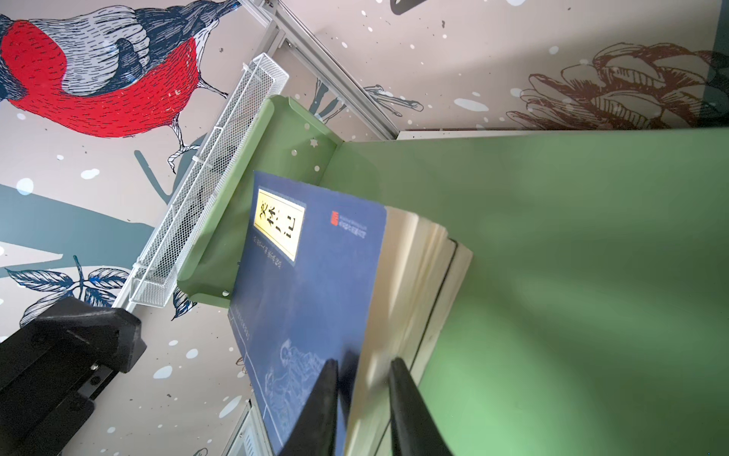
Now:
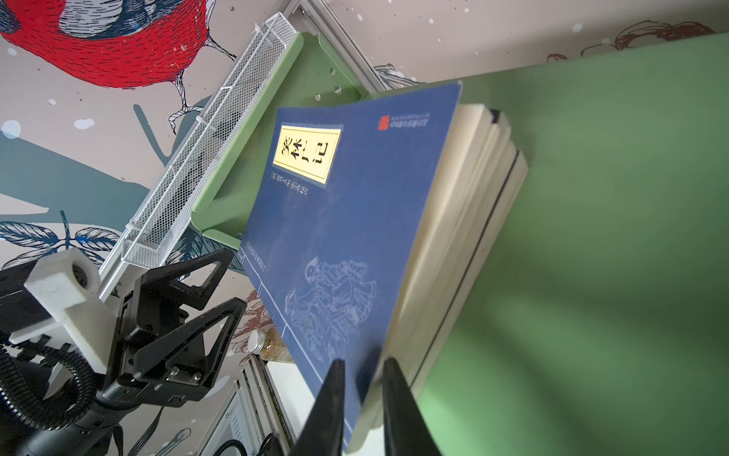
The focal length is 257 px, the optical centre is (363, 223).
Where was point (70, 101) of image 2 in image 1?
[76, 154]
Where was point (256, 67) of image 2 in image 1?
[247, 103]
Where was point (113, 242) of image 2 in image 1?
[123, 279]
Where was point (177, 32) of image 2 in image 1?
[171, 78]
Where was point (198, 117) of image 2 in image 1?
[195, 157]
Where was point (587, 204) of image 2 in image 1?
[520, 293]
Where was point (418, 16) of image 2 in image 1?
[399, 42]
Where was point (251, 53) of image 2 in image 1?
[241, 91]
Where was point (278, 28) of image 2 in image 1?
[265, 65]
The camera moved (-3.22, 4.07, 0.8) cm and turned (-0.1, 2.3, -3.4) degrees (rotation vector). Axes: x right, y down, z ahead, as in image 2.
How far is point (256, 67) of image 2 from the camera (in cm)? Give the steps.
In image 1: (247, 103)
Lens distortion: small, but non-square pixels can throw off triangulation
Depth by eye ≈ 47.8 cm
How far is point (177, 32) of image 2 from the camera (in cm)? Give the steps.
In image 1: (171, 78)
Lens distortion: small, but non-square pixels can throw off triangulation
Depth by eye ≈ 43.9 cm
